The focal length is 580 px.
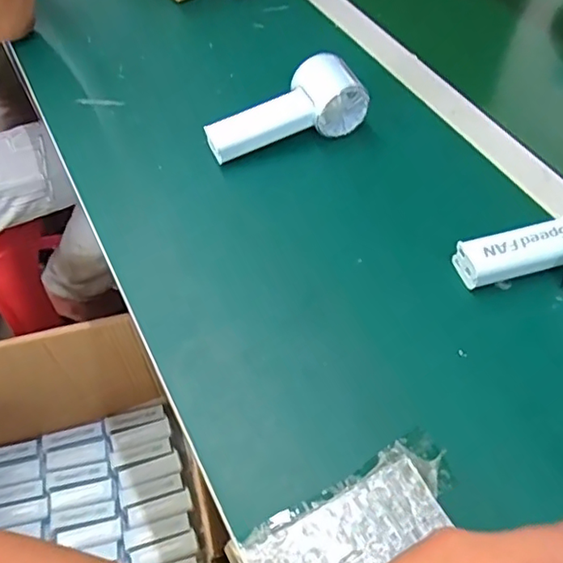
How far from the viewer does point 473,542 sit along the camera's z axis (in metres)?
0.240

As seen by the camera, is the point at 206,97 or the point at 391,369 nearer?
the point at 391,369

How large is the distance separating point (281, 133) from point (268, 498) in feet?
1.066

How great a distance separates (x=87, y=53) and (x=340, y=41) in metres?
0.281

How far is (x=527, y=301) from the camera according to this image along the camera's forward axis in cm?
44.5

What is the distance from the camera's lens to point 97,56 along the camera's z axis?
649mm

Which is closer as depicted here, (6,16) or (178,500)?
(6,16)

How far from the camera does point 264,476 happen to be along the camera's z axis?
0.366m

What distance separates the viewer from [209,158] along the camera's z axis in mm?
532

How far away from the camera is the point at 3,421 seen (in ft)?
3.099

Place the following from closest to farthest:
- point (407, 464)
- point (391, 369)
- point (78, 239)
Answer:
point (407, 464) < point (391, 369) < point (78, 239)

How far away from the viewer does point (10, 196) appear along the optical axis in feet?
2.573

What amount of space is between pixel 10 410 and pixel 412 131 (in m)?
0.745

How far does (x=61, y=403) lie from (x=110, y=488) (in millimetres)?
161

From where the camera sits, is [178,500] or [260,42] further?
[178,500]

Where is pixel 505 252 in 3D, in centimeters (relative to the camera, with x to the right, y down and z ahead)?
(17.0, -2.2, 44.0)

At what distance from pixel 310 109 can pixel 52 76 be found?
10.69 inches

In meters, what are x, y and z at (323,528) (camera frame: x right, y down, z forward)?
(0.024, 0.145, 0.341)

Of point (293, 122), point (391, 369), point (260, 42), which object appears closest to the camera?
point (391, 369)

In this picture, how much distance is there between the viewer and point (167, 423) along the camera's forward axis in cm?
100.9

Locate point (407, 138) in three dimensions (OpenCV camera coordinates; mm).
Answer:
(122, -139, 565)

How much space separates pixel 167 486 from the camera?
0.943 meters

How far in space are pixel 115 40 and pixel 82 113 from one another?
0.175 meters
